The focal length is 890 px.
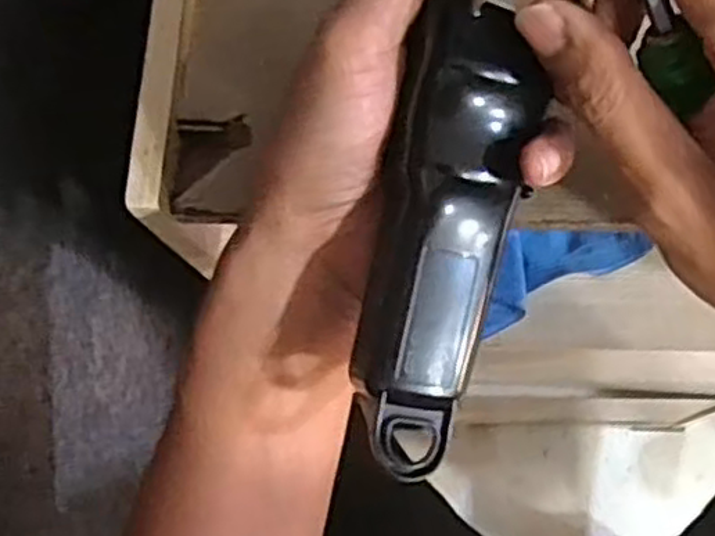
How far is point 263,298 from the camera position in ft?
0.989

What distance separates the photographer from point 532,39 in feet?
0.816

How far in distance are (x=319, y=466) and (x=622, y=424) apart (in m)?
0.901

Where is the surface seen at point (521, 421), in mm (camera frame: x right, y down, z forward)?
(217, 203, 1156)

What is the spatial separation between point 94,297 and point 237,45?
0.915 feet

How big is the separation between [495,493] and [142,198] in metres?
0.929

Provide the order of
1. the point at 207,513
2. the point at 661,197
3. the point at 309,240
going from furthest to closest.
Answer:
the point at 207,513
the point at 309,240
the point at 661,197

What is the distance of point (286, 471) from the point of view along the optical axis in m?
0.323

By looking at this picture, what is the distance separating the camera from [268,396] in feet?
1.025

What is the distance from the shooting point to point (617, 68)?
0.777 feet

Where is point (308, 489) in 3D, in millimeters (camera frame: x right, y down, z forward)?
(-17, 80, 327)

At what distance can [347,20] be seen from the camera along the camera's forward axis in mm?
262

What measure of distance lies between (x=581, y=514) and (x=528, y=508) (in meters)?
0.069

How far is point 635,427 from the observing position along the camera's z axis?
3.708 ft

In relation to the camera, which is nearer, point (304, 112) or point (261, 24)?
point (304, 112)

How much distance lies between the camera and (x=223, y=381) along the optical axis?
31.2 cm

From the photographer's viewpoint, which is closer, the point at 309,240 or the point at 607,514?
the point at 309,240

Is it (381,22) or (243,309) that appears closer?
(381,22)

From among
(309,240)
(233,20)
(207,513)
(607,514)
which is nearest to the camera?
(309,240)

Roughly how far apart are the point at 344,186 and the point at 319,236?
0.020 meters

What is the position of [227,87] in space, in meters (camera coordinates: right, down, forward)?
(-0.051, -0.071, 0.355)

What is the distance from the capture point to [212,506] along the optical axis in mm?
322

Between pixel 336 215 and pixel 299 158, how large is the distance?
23 millimetres
